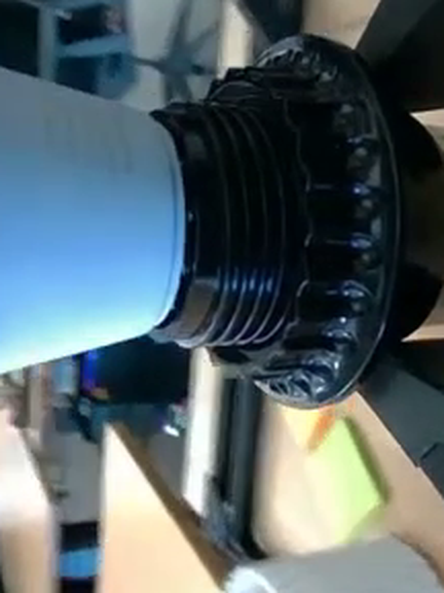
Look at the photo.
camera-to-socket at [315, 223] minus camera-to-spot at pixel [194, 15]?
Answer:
-2644 millimetres.
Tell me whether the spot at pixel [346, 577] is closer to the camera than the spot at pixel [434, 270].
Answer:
No.
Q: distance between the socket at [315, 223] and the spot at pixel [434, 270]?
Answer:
20 millimetres.
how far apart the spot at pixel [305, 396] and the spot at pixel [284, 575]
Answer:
373 millimetres.
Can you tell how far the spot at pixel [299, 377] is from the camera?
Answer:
93 millimetres.
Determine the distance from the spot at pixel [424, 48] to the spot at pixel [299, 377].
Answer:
46 millimetres.
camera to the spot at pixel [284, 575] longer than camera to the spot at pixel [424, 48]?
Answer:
Yes.
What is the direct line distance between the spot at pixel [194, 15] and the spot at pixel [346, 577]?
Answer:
2665 millimetres.
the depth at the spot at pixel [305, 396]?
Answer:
95 millimetres.
